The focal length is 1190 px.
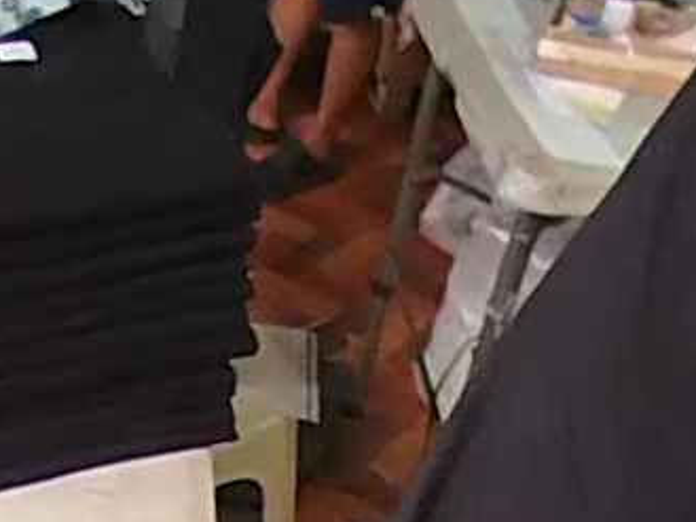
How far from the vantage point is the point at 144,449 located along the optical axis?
0.807 metres

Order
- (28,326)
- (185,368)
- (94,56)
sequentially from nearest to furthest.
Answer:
(28,326), (185,368), (94,56)

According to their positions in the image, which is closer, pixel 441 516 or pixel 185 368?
pixel 441 516

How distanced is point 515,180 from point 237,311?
568 millimetres

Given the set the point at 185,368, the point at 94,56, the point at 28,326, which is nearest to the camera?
the point at 28,326

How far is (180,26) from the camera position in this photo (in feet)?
4.456

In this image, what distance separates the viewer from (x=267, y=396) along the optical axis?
4.437ft

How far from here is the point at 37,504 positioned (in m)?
0.755

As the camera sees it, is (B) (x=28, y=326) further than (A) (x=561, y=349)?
Yes

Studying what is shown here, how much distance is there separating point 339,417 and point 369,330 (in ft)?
1.064

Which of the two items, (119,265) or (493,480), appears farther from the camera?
(119,265)

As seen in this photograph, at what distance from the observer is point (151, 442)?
0.807 metres

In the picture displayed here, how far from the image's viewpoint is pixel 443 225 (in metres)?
2.094

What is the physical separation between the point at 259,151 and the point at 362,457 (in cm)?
88.7

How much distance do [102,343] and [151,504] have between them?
0.117 metres

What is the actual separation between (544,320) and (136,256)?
1.433 ft

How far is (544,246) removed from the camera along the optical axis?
165.3 cm

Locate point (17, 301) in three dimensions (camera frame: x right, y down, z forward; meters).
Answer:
(-0.191, 0.022, 0.680)

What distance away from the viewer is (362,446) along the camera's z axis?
6.698 ft

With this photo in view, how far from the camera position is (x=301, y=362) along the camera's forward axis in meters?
1.410

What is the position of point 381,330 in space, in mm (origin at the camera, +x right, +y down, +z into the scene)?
(59, 131, 2273)

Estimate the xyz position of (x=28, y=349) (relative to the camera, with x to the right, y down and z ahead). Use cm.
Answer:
(-19.3, 5.3, 70.9)

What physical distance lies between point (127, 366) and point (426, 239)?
1408mm
